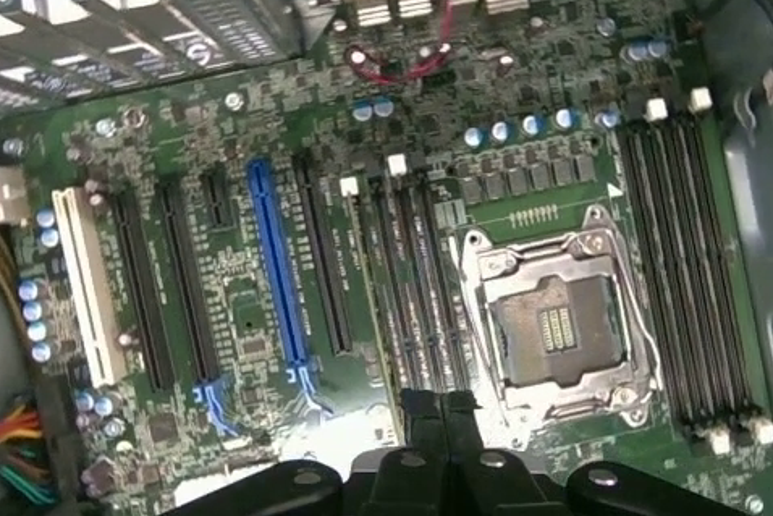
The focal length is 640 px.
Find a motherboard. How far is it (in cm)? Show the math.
Location: (269, 249)
Edges: (32, 353), (733, 218)
Size in pixels = sqrt((733 - 32)^2 + (353 - 218)^2) = 714 px
Actual size ≈ 31.9 cm
Distance = focal length * actual size / size in pixels = 640 * 31.9 / 714 = 28.6 cm
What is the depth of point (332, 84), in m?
0.28
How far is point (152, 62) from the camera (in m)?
0.25
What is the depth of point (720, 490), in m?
0.29
